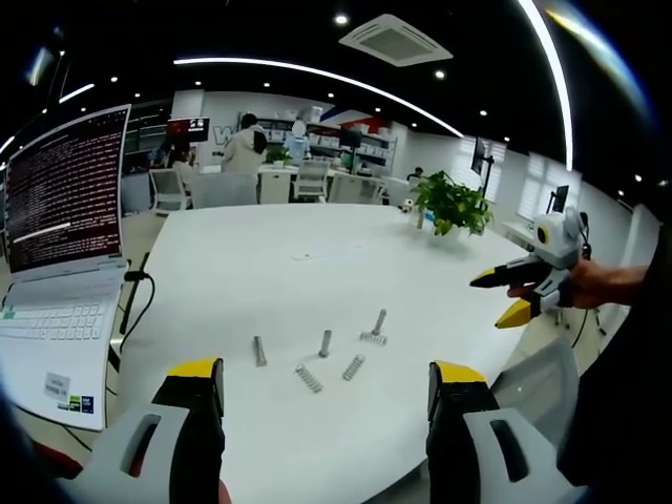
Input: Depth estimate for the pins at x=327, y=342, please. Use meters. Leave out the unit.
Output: 0.3
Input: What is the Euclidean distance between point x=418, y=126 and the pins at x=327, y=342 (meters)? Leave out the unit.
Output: 8.0
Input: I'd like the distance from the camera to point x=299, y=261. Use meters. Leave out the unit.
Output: 0.6
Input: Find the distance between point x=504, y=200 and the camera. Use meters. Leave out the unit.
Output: 4.0
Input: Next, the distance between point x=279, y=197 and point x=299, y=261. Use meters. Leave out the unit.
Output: 2.6
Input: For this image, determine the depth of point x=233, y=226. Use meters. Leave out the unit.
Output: 0.8
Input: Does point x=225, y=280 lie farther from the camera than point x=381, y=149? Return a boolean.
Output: false
